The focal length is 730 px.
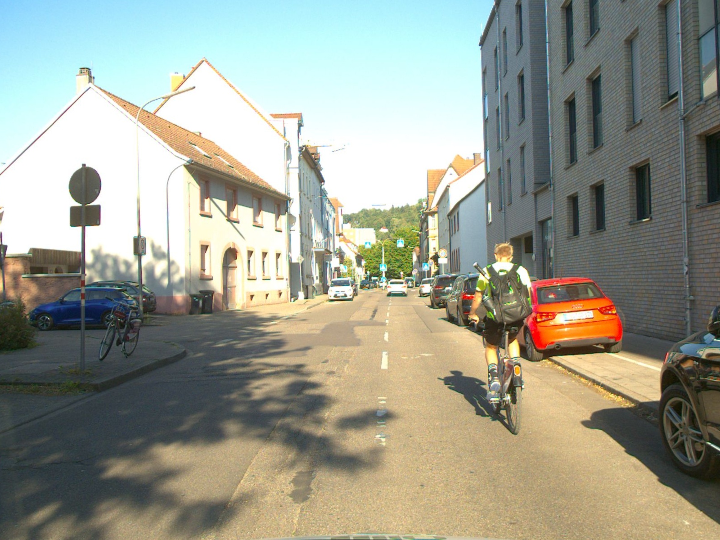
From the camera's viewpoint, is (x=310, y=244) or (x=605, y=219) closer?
(x=605, y=219)

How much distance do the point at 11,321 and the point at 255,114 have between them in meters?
33.4

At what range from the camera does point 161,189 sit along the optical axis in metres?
33.4

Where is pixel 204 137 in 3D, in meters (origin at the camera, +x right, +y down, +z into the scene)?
(-10.46, -8.47, 48.49)

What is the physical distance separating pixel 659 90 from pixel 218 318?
69.8 feet

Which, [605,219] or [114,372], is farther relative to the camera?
[605,219]

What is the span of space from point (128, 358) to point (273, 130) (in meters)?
35.6

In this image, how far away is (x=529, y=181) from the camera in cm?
2893

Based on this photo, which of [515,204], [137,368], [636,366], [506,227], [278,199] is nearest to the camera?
[636,366]

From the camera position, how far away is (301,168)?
5812 cm

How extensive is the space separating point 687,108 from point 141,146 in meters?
25.7

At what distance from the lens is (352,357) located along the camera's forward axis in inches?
557

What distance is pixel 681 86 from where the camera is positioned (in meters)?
13.8

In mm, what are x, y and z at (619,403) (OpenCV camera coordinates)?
(3189, 1564, 8968)

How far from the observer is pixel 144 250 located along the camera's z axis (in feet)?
94.5

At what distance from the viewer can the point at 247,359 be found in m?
14.5

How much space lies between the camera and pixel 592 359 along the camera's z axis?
41.2 feet

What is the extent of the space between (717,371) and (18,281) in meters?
28.9

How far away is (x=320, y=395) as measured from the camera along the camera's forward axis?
9.65 meters

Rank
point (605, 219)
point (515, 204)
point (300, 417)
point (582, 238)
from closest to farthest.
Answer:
point (300, 417), point (605, 219), point (582, 238), point (515, 204)

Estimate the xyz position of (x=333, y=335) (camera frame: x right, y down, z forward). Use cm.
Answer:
(-73, 174, 2008)

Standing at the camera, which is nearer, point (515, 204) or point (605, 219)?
point (605, 219)

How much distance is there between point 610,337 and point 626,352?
52 centimetres
